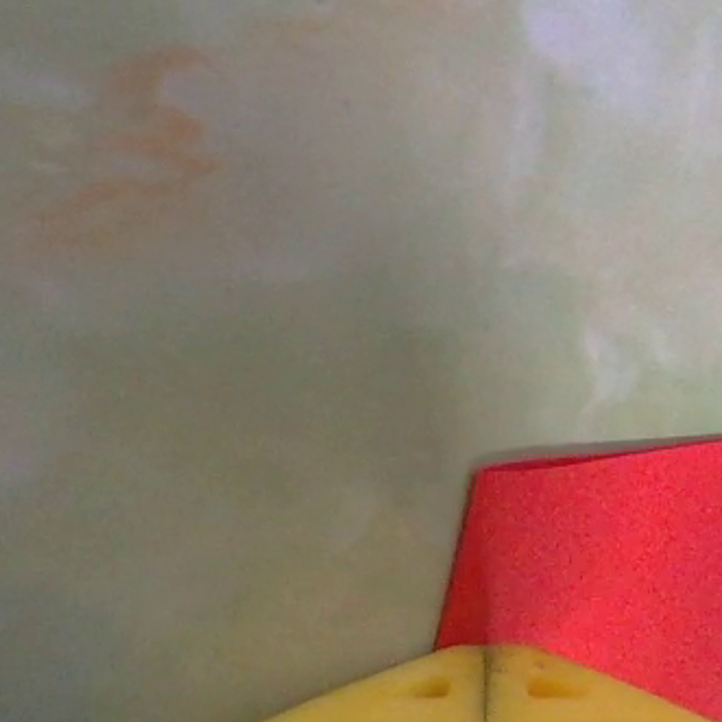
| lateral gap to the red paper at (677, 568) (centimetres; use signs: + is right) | 2.6 |
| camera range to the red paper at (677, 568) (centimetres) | 11.6 |
